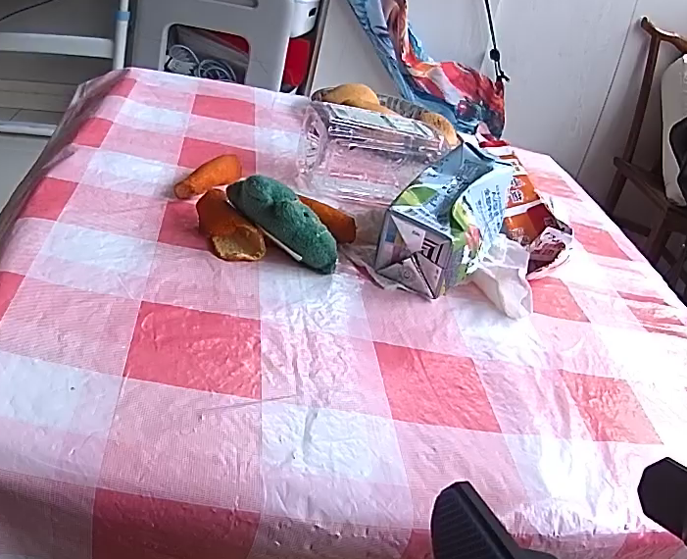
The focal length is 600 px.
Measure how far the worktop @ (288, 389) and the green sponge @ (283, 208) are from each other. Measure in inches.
I get 4.1 inches.

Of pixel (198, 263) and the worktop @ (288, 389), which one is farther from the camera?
pixel (198, 263)

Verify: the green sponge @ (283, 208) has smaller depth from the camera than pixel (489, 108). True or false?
true

